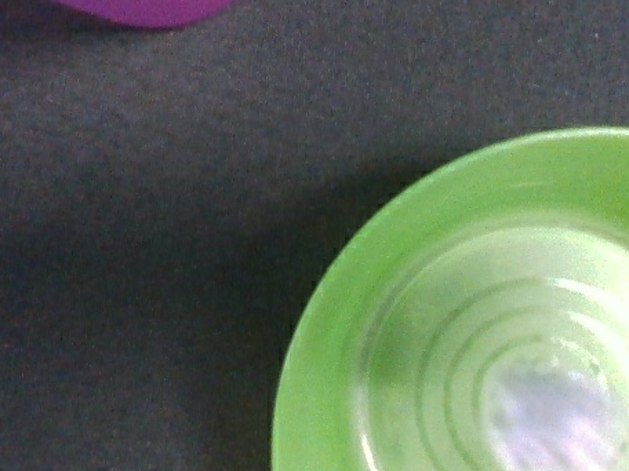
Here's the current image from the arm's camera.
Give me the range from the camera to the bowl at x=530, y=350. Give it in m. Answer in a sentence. The bowl at x=530, y=350 has a depth from the camera of 0.197 m.
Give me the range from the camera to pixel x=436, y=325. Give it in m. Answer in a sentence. Pixel x=436, y=325 has a depth from the camera of 0.197 m.
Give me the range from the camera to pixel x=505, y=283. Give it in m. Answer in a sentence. Pixel x=505, y=283 has a depth from the camera of 0.197 m.
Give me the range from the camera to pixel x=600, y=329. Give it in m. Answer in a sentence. Pixel x=600, y=329 has a depth from the camera of 0.197 m.
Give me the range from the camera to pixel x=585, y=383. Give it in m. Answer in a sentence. Pixel x=585, y=383 has a depth from the camera of 0.197 m.
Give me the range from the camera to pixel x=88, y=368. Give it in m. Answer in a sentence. Pixel x=88, y=368 has a depth from the camera of 0.203 m.
